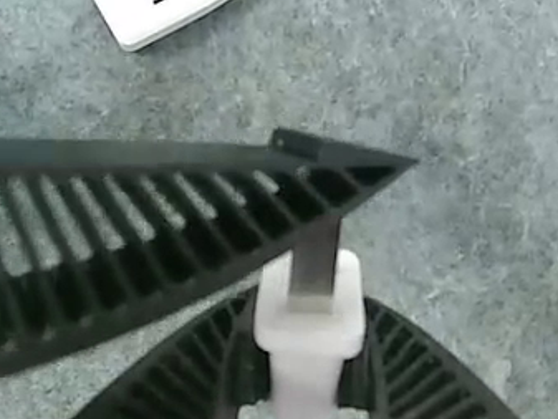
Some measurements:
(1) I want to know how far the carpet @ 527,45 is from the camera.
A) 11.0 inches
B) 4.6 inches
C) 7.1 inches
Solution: A)
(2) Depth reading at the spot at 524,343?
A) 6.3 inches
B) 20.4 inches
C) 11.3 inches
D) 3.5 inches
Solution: C)
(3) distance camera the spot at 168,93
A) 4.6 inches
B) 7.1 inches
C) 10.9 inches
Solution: C)
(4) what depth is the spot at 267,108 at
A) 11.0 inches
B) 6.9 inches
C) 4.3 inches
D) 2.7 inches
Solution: A)
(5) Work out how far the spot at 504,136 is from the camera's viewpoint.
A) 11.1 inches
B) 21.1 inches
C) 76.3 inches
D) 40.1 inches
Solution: A)
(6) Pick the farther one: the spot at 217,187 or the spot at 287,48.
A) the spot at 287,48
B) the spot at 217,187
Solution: A)
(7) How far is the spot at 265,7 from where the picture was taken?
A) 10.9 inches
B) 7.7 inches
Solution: A)
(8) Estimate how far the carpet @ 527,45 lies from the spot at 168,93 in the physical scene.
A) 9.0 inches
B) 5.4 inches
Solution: B)
